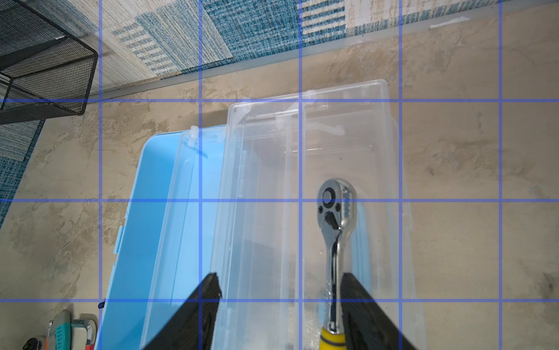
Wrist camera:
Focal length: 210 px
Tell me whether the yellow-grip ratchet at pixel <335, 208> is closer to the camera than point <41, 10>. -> Yep.
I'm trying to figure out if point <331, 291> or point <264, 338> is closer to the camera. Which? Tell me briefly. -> It's point <331, 291>.
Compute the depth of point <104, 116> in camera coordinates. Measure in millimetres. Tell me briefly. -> The camera is 477 millimetres from point <104, 116>.
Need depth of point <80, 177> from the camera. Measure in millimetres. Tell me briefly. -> About 444 millimetres from the camera.
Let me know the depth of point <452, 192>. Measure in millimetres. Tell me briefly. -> Roughly 220 millimetres from the viewpoint.
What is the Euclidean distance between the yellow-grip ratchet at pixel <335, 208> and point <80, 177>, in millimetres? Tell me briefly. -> approx 559 millimetres
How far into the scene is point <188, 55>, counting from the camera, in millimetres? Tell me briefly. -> 405 millimetres or so.
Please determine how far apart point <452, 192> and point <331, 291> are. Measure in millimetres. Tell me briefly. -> roughly 185 millimetres
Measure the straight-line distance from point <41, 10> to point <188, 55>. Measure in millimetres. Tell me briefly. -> Close to 237 millimetres.
